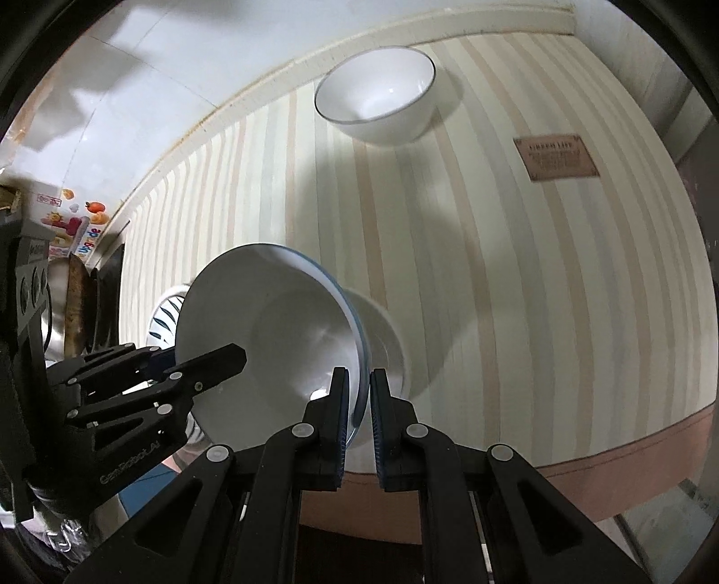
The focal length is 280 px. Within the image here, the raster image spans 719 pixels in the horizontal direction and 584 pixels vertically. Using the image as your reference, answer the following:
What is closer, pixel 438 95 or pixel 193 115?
pixel 438 95

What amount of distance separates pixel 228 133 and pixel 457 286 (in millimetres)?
408

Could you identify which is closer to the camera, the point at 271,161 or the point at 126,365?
the point at 126,365

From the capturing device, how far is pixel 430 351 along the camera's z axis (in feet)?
0.658

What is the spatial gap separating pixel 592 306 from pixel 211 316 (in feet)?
0.870

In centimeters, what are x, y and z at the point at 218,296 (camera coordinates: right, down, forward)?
(-8.3, -0.5, 15.1)

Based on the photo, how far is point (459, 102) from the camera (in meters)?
0.203

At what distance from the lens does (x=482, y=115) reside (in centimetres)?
19.4

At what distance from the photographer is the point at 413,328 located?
0.681 feet

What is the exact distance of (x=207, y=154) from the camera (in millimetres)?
359

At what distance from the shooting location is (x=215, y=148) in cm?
35.1

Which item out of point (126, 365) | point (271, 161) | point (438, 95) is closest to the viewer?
point (126, 365)

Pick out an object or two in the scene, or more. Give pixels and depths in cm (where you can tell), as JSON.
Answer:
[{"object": "colourful box", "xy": [67, 234]}, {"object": "brown label", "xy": [555, 157], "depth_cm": 16.5}]

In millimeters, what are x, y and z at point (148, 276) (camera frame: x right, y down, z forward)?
(-389, -54, 403)

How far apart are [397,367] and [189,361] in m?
0.147

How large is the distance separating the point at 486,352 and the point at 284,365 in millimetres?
144

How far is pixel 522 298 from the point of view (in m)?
0.176

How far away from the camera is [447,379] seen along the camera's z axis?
193mm
